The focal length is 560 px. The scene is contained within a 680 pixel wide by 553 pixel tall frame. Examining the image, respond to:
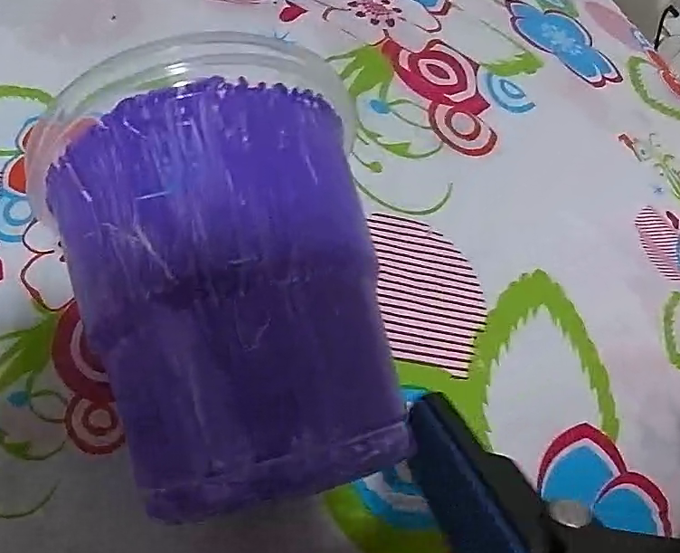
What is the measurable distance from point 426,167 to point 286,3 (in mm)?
113

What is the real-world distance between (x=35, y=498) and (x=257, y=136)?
0.096 meters

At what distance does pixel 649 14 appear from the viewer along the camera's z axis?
30.04 inches

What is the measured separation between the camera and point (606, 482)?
15.1 cm

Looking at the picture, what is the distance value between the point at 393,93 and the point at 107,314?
0.171 metres

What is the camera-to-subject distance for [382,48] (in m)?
0.241

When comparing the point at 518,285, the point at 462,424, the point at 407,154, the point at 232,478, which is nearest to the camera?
the point at 232,478

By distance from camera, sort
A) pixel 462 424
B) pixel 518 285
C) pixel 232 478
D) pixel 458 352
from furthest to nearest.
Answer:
pixel 518 285
pixel 458 352
pixel 462 424
pixel 232 478

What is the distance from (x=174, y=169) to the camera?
0.084 meters

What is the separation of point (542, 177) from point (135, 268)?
0.183 meters

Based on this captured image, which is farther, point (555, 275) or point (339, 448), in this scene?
point (555, 275)

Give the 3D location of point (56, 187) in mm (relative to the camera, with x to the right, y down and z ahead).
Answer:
(-50, -16, 90)

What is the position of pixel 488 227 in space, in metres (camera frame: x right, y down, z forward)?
(0.054, -0.016, 0.194)

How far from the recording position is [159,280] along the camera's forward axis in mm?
82

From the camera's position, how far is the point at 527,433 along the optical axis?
154mm

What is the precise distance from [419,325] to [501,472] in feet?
0.248

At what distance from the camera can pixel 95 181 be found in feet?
0.278

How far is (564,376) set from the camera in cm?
16.8

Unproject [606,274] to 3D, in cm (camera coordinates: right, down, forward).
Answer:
(10.5, 0.1, 19.9)

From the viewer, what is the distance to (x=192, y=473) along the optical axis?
80mm

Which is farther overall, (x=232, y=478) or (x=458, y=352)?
(x=458, y=352)

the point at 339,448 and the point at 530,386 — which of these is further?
the point at 530,386
